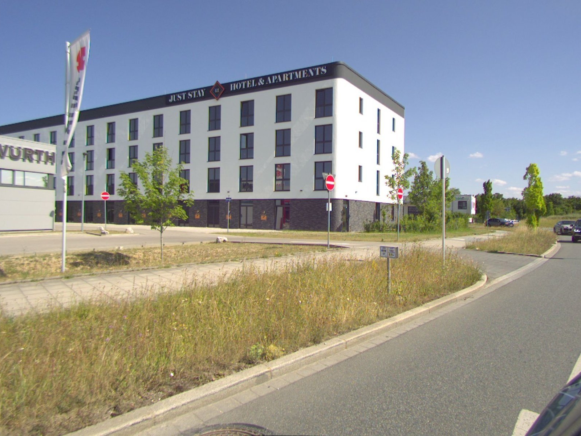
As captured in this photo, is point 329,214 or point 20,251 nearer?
point 20,251

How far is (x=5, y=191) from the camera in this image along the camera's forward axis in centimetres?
2514

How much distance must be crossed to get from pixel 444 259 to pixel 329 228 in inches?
885

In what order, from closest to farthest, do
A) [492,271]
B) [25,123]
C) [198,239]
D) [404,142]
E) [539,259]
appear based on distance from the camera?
[492,271], [539,259], [198,239], [404,142], [25,123]

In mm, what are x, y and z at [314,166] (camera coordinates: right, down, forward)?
(2182, -4444, 32644)

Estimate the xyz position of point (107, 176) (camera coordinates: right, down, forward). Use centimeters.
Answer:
(-2338, -518, 4546)

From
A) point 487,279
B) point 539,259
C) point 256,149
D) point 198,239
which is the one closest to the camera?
point 487,279

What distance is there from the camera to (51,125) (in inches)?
1975

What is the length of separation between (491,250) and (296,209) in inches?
780

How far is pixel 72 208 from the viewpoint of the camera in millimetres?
47898

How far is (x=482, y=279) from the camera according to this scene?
816 cm

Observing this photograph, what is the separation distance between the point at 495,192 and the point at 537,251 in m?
49.4

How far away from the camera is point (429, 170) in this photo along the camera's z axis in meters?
35.7

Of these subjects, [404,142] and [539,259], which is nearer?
[539,259]

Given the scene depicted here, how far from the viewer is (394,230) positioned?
28955mm

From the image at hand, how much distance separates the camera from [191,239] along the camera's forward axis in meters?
23.1

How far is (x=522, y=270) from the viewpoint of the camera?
10096mm

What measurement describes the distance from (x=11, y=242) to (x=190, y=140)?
2269cm

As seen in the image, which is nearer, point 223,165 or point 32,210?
point 32,210

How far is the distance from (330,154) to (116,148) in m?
28.1

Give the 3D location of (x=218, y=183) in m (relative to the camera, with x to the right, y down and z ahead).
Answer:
(-7.67, -3.50, 37.98)

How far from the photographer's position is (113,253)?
1545 cm

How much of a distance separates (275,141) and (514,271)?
27.2m
